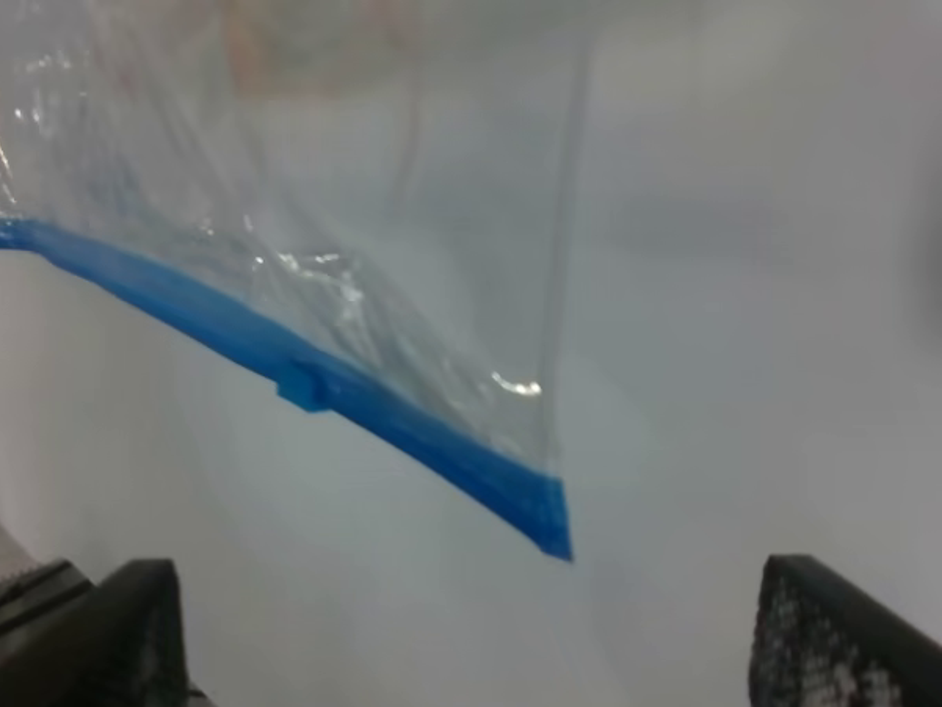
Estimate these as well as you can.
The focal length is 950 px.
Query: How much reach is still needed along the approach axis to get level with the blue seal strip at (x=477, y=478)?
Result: 10.9 cm
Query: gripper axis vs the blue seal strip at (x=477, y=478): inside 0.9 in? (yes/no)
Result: no
